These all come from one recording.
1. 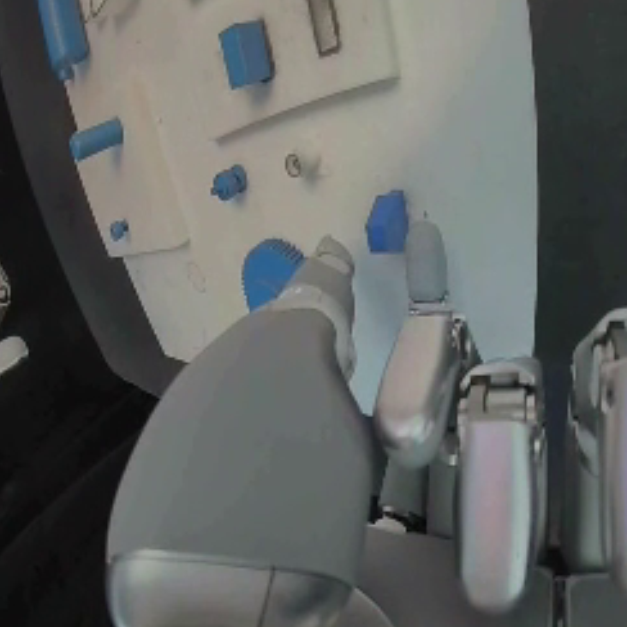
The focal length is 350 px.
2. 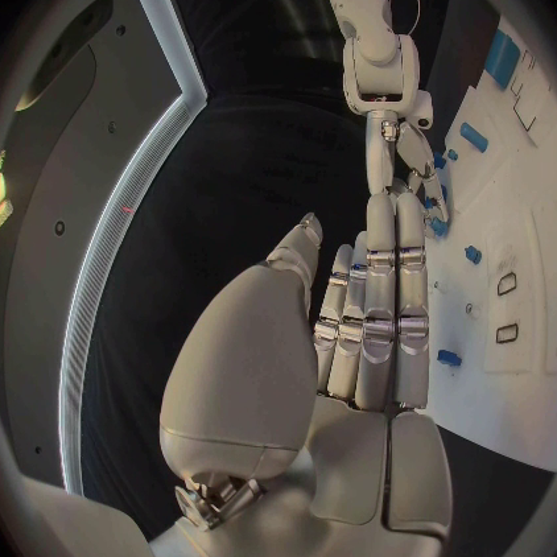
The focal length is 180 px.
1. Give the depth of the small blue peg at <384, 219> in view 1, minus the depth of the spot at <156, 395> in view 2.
-0.441 m
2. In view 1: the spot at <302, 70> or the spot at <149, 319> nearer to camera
the spot at <302, 70>
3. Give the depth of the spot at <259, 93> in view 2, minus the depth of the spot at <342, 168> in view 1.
0.923 m
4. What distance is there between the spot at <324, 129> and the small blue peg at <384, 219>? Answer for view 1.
0.051 m
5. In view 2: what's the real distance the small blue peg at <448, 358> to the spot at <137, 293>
1.064 m
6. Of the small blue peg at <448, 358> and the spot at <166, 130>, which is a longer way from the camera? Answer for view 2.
the spot at <166, 130>
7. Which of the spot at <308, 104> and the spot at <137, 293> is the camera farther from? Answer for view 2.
the spot at <308, 104>
